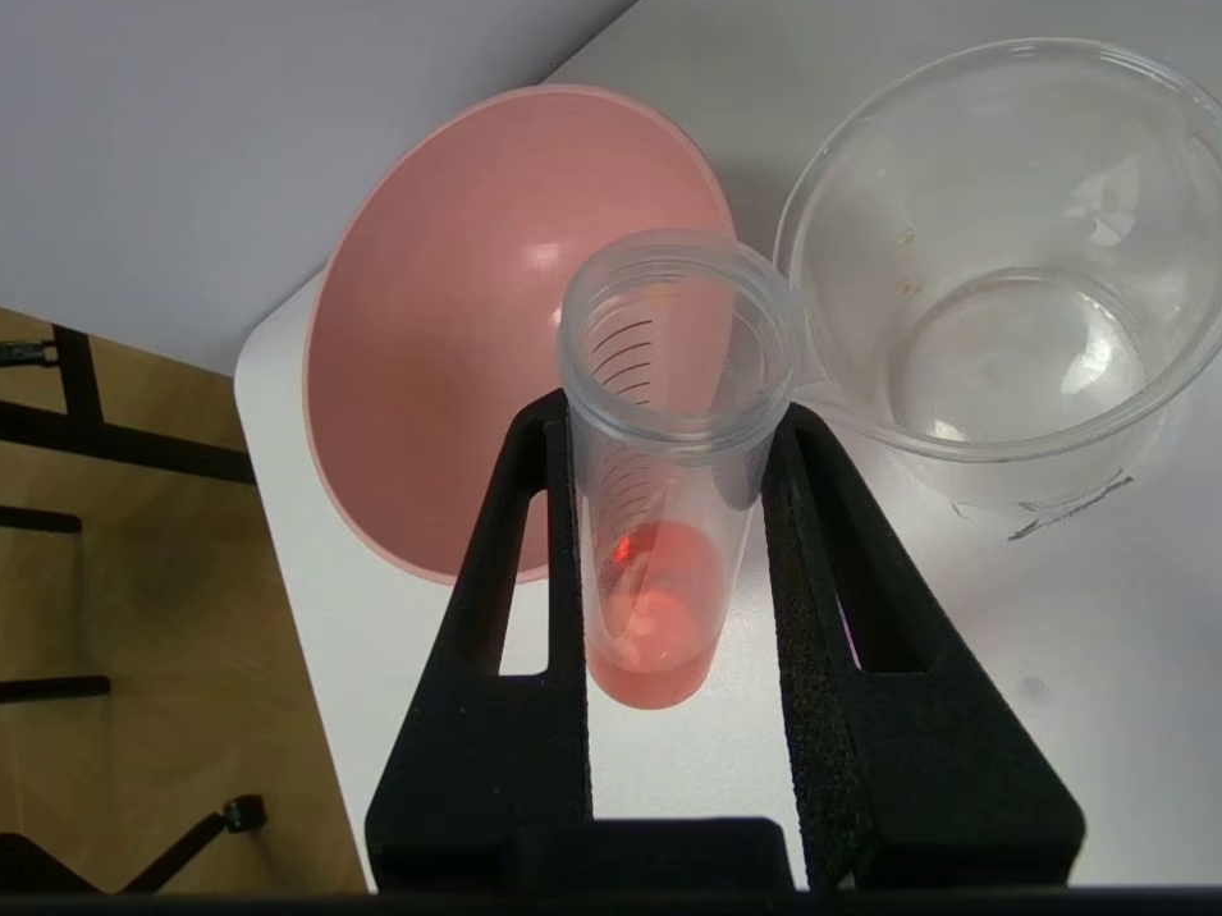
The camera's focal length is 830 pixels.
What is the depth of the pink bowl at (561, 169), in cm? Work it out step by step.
Physical span ≈ 14.7 cm
Edge pixels: (329, 489), (639, 103)
Apparent span = √((639 - 329)² + (489 - 103)²) = 495 px
Distance = focal length · physical span / apparent span = 830 · 14.7 / 495 = 24.6 cm
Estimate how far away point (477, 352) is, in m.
0.31
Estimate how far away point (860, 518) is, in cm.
9.8
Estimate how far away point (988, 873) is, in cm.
6.5
